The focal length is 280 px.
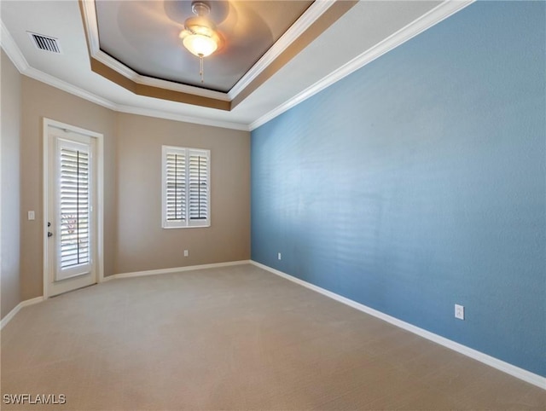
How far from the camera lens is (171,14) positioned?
2.89 metres

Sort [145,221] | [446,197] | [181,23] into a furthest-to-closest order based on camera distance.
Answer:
1. [145,221]
2. [181,23]
3. [446,197]

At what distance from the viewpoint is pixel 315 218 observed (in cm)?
417

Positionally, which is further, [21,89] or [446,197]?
[21,89]

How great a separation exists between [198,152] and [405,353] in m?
4.73

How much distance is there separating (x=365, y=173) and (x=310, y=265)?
1691 millimetres

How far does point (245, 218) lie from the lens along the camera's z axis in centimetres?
607

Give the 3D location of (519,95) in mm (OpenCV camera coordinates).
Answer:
(1812, -813, 2059)

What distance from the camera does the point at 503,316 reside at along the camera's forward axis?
7.03 ft

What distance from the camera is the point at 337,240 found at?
3.74 meters

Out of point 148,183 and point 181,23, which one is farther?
point 148,183

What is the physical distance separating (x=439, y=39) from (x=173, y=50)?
3.01 m

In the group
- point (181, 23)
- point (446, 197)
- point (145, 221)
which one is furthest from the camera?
point (145, 221)

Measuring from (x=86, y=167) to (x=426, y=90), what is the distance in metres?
4.74

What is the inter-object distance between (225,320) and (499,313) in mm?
2491

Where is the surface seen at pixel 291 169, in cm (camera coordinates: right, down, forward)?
(31, -61, 472)

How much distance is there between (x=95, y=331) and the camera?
9.25 ft

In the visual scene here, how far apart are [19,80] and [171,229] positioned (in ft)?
9.85

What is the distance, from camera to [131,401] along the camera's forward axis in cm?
181

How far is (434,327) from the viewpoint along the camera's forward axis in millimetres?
2590

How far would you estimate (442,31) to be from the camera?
98.7 inches

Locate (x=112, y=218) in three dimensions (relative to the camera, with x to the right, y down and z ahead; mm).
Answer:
(-2774, 228, 4824)

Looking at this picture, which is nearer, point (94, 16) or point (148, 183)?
point (94, 16)
